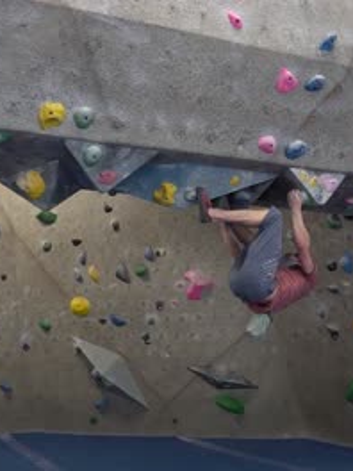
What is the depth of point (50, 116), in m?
2.65
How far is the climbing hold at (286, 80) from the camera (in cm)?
307.6
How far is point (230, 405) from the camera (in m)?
5.48
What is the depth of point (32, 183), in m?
2.98
